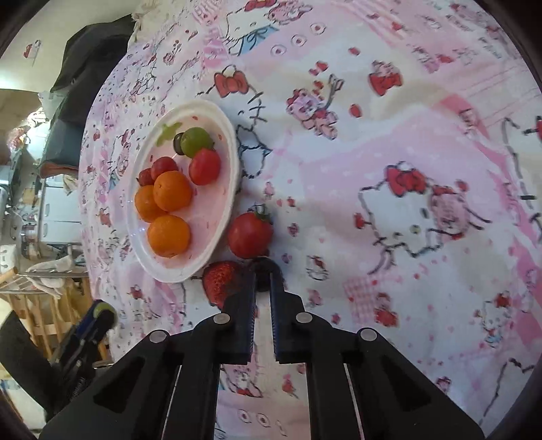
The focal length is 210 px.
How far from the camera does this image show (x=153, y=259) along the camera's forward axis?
0.219 meters

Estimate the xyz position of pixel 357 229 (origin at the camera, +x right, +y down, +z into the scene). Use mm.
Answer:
(53, 3, 108)

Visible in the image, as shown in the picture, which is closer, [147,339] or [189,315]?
[147,339]

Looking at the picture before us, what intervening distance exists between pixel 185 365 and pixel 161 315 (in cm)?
21.2

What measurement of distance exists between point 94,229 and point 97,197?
70mm

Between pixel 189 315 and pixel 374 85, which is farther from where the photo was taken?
pixel 189 315

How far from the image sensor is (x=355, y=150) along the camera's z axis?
0.387 ft

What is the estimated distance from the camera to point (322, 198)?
120mm

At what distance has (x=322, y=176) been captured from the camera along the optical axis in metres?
0.124

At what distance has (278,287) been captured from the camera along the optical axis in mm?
104

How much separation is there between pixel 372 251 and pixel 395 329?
0.049m

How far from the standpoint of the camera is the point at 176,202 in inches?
7.65

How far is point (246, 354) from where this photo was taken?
0.064 metres

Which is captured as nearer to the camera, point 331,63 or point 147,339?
point 147,339

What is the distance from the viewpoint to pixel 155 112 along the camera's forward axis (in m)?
0.250

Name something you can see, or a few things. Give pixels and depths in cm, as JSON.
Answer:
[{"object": "strawberry", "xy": [219, 281], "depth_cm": 15.3}, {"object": "dark grape", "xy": [263, 271], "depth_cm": 14.0}]

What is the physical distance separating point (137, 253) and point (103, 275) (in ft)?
0.682

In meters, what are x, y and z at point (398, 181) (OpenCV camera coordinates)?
(0.074, -0.024, 0.094)
